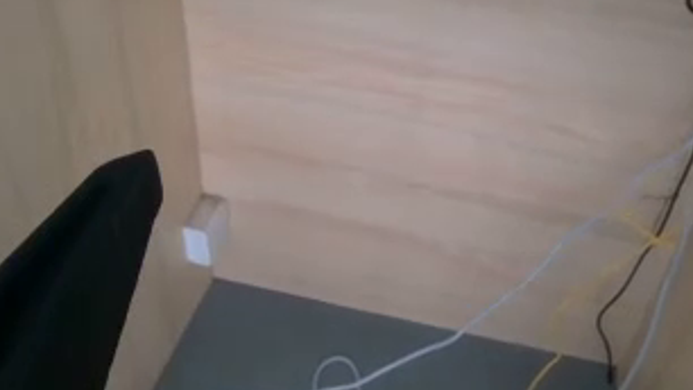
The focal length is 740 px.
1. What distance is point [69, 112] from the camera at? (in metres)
It's about 0.814m away.
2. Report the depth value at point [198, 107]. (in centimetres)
Approximately 110.9cm.
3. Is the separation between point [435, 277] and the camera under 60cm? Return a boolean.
False
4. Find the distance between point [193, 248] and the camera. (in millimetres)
1185mm.
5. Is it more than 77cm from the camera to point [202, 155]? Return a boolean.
True
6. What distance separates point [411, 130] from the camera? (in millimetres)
1045mm from the camera.
